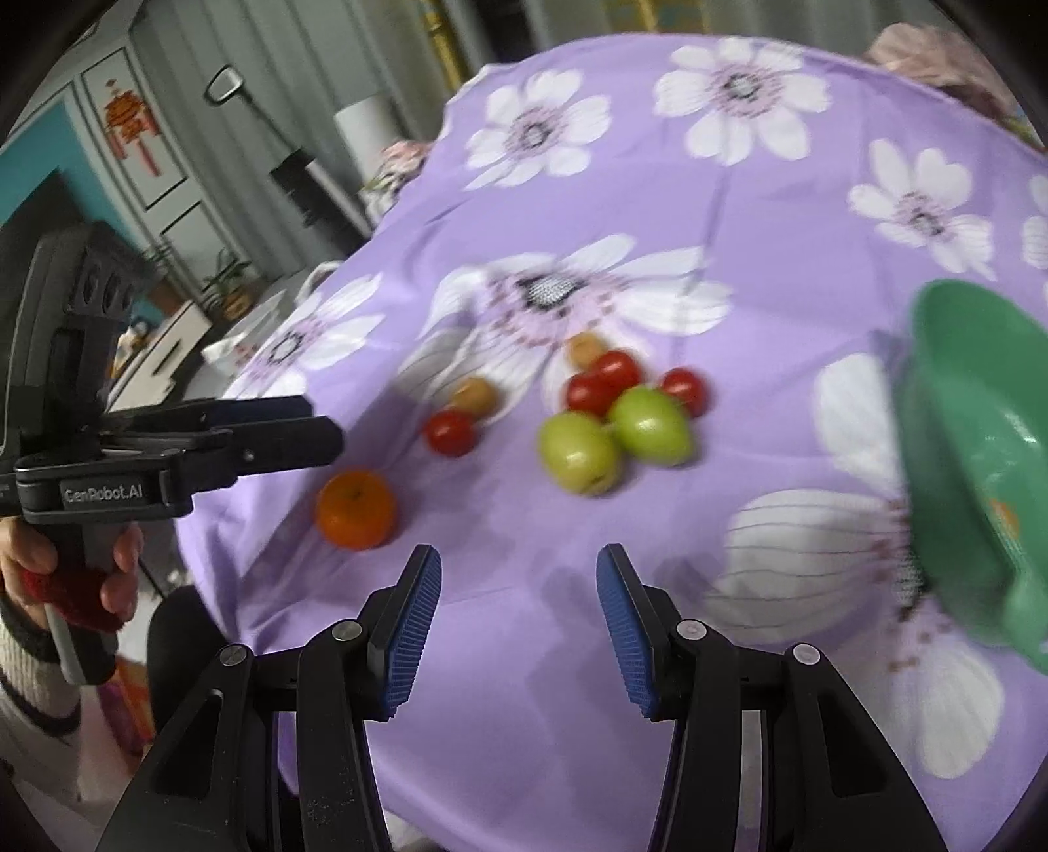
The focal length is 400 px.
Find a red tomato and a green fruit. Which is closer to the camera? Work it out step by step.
Red tomato: pixel (449, 430), depth ≈ 22.3 cm
Green fruit: pixel (580, 453), depth ≈ 17.8 cm
Depths: 17.8 < 22.3
Closer to the camera: green fruit
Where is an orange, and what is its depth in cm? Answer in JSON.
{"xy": [354, 504], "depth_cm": 18.9}
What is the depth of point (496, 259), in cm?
36.4
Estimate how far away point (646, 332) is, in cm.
23.5
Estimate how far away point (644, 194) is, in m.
0.382
